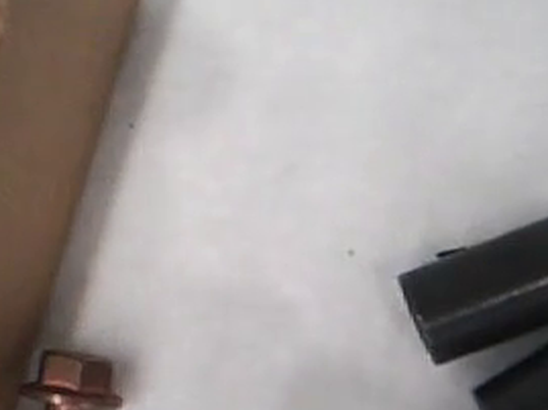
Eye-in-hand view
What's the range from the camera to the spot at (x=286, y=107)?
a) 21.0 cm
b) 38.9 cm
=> a
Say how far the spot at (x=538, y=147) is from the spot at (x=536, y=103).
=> 0.9 cm
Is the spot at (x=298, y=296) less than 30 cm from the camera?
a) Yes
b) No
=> a
